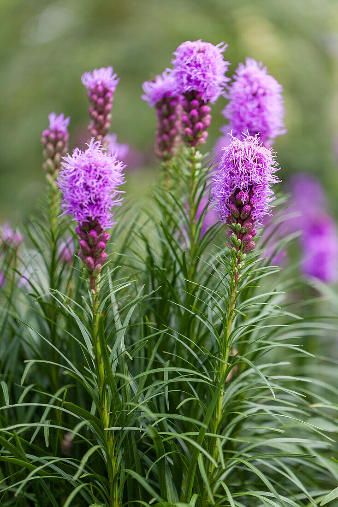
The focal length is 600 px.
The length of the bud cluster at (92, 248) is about 4 centimeters.
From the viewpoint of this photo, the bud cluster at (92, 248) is 36 centimeters away.
